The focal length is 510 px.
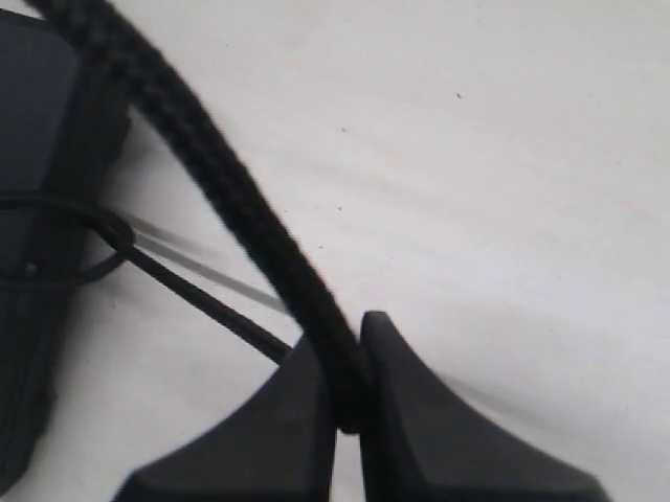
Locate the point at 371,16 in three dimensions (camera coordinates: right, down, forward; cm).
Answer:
(2.3, -13.2, 32.0)

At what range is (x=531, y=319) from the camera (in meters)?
0.256

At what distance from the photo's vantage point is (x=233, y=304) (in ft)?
0.982

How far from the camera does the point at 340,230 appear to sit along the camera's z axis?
29.3 centimetres

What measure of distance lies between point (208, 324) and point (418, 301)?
12.2 cm

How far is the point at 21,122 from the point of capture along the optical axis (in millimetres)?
267

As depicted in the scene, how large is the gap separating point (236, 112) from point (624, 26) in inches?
8.90

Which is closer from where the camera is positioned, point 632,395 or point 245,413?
point 245,413

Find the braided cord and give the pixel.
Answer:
(209, 157)

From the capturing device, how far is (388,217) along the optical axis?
0.287 meters

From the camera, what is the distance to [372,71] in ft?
1.019

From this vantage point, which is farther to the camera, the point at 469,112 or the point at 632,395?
the point at 469,112

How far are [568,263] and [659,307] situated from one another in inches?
1.69

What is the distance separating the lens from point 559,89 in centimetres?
27.9

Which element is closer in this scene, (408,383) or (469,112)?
(408,383)

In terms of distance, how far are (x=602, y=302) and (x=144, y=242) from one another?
260 millimetres

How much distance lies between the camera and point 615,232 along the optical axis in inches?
10.06

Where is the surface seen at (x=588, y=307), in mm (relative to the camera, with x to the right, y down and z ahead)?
(123, 37, 251)
